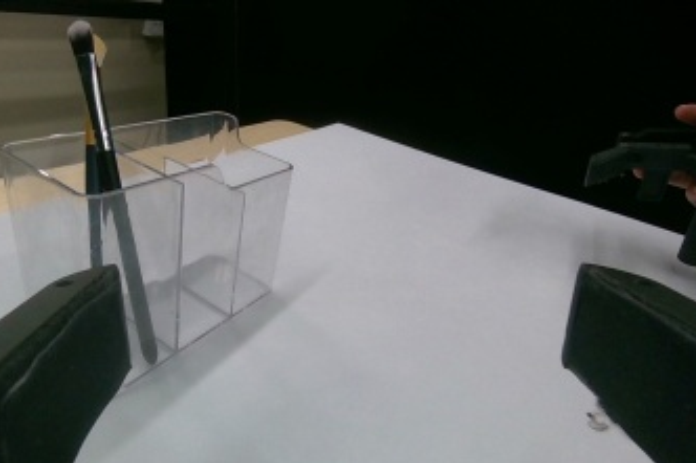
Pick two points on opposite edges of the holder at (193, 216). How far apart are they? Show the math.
Physical span ~ 13.1 cm
Edge pixels: (22, 270), (282, 225)
Apparent span = sqrt((282 - 22)**2 + (270 - 225)**2) = 264 px
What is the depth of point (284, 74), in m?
1.438
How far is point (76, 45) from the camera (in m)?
0.189
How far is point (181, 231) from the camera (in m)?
0.190
